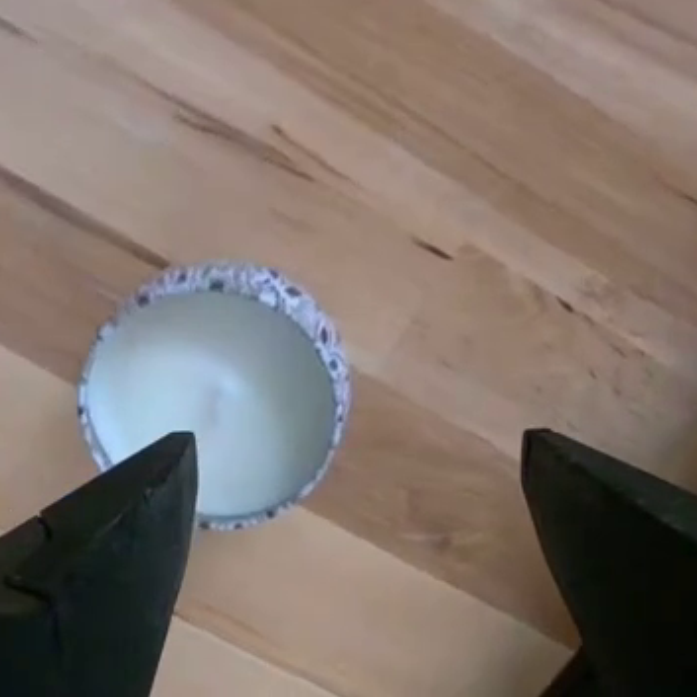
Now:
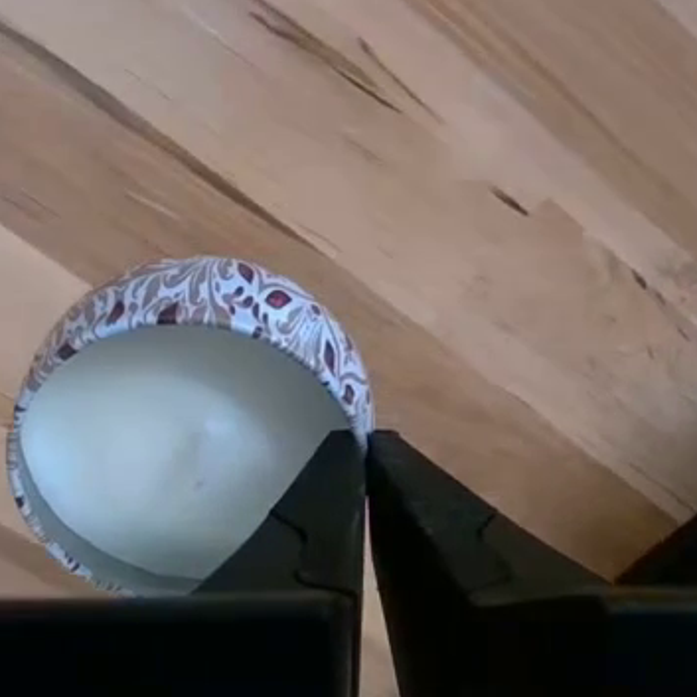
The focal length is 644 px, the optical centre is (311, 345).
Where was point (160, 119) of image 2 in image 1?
[106, 215]
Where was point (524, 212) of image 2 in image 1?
[447, 257]
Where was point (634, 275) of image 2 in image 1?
[560, 302]
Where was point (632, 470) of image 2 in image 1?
hidden
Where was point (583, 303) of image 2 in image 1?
[518, 334]
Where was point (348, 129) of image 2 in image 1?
[275, 203]
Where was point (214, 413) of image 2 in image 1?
moved
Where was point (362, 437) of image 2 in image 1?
on the gripper
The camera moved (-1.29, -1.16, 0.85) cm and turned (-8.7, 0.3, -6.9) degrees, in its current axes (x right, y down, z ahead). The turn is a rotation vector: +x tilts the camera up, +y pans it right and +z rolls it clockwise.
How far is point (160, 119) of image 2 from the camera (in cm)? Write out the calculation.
In image 1: (106, 215)
Lens distortion: small
Without the rotation = (106, 215) rotated by (8.7, -0.3, 6.9) degrees = (117, 83)
Parallax in x = 117 - 160 = -43 px
Pixels from centre = 117 - 311 = -194 px
Depth = (focal length * move right - pixels from centre * move ahead) / parallax = (644 * (-1.29) - (-194) * 0.85) / (-43) = (-830.76 - (-164.9)) / (-43) = -665.86 / (-43) = 15.5 cm
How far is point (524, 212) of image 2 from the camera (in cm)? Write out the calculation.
In image 1: (447, 257)
Lens distortion: small
Without the rotation = (447, 257) rotated by (8.7, -0.3, 6.9) degrees = (464, 172)
Parallax in x = 464 - 524 = -60 px
Pixels from centre = 464 - 311 = 153 px
Depth = (focal length * move right - pixels from centre * move ahead) / parallax = (644 * (-1.29) - 153 * 0.85) / (-60) = (-830.76 - 130.05) / (-60) = -960.81 / (-60) = 16.0 cm
